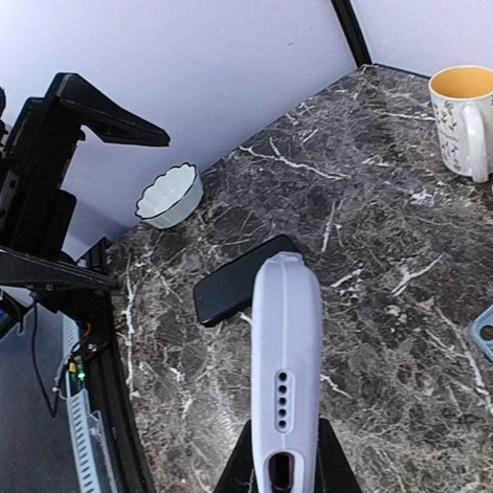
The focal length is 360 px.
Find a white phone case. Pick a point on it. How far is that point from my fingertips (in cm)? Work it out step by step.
Where the fingertips would meet: pixel (286, 434), depth ≈ 9.4 cm
White phone case: pixel (287, 332), depth ≈ 5.9 cm
Forward = object depth - fingertip depth = 5.9 - 9.4 = -3.5 cm
Right of the fingertips ≈ 0.0 cm
Down from the fingertips ≈ -3.8 cm
Distance = √(forward² + right² + down²) = √((-3.5)² + 0.0² + (-3.8)²) = 5.2 cm
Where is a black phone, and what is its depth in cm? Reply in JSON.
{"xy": [222, 293], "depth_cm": 45.0}
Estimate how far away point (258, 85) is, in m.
0.70
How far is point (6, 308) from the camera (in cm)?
65.0
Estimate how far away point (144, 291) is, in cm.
54.0
